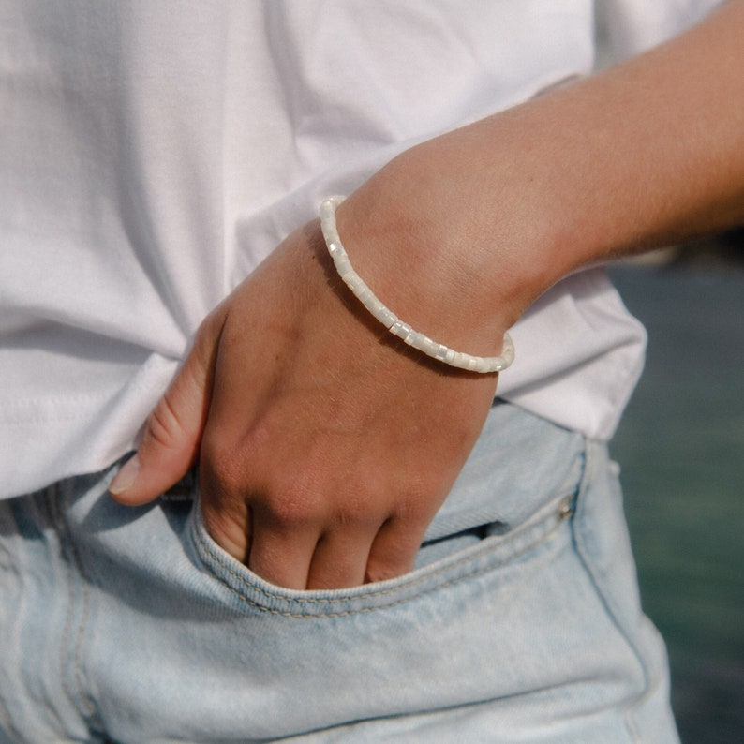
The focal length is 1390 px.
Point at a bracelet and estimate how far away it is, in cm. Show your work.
Pixel: (392, 318)
Edge pixels: (320, 228), (491, 372)
Apparent size = √((491 − 320)² + (372 − 228)²) = 224 px
True size ≈ 5.9 cm
Distance = focal length × true size ÷ apparent size = 1390 × 5.9 ÷ 224 = 36.6 cm
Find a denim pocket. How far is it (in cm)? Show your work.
Pixel: (392, 587)
Edge pixels: (223, 587), (569, 534)
Apparent size = √((569 − 223)² + (587 − 534)²) = 350 px
True size ≈ 10.2 cm
Distance = focal length × true size ÷ apparent size = 1390 × 10.2 ÷ 350 = 40.5 cm
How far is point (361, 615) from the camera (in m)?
0.406
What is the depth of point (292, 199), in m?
0.406
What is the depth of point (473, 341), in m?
0.373
